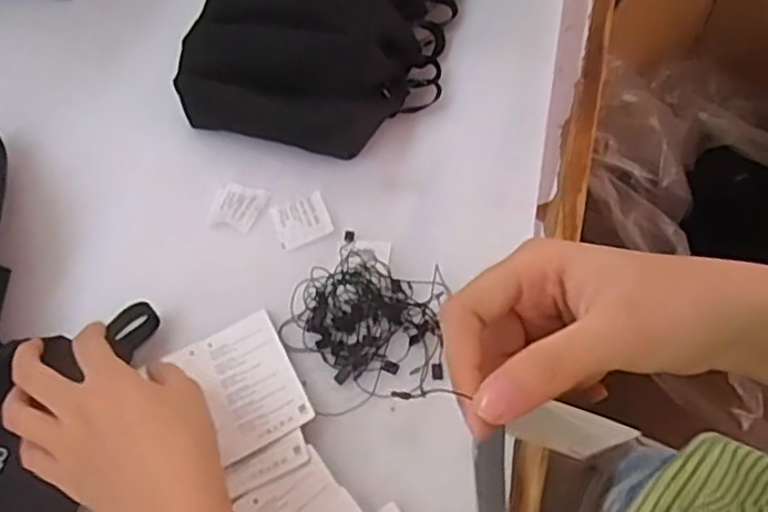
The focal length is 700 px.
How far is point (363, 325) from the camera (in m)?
0.457
